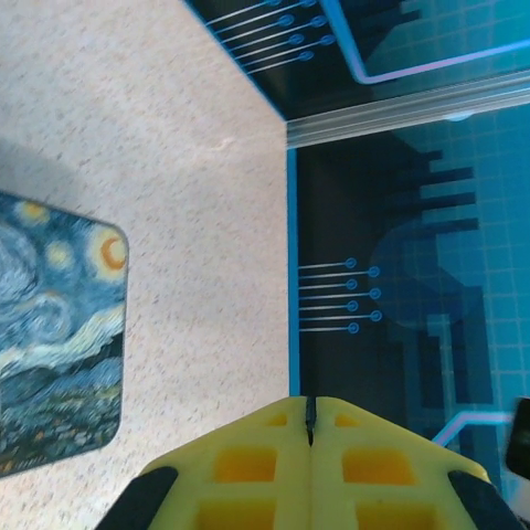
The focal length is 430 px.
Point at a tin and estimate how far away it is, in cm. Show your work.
Position in the image: (30, 332)
Endpoints: (40, 202), (40, 465)
Size in the image = 465 - 202 = 263 px
Physical size ≈ 12.8 cm
Distance from the camera = focal length · physical size / size in the image = 430 · 12.8 / 263 = 20.9 cm
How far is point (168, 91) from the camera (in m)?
0.45
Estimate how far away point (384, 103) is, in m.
0.73
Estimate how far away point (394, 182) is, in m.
0.74
